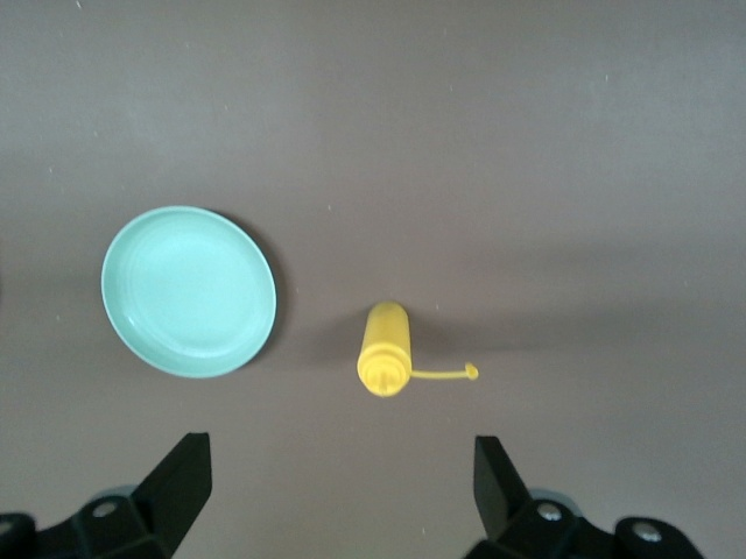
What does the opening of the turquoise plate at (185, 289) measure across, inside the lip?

7 inches

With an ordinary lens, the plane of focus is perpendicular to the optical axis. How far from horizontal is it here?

14 degrees

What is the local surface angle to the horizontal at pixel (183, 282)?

1 degree

